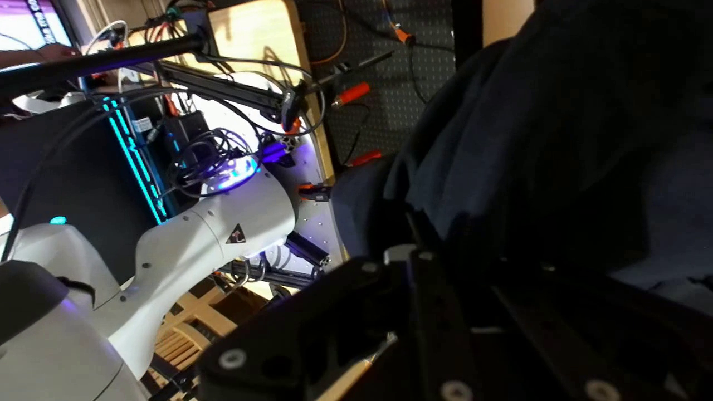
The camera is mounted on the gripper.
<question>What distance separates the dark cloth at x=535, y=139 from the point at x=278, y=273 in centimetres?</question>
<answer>84.0 cm</answer>
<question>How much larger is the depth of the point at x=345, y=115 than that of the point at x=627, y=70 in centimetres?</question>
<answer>154.4 cm</answer>
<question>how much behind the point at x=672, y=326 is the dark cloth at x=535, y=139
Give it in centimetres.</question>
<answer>3.3 cm</answer>
